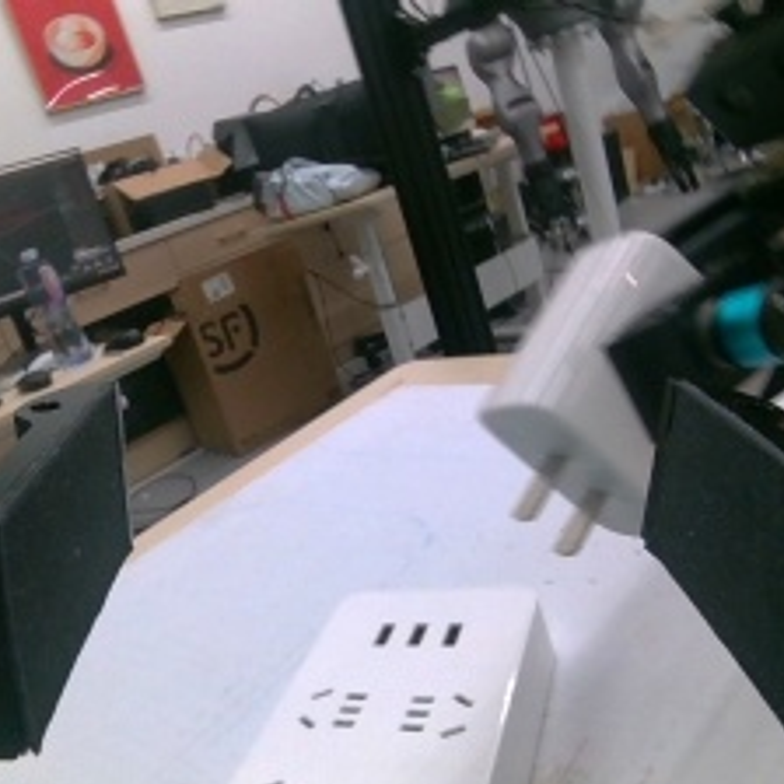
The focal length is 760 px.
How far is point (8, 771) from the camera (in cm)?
34.1
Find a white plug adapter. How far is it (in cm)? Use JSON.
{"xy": [561, 414], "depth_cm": 14.7}
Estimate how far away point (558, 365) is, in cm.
15.0
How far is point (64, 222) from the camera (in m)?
1.84
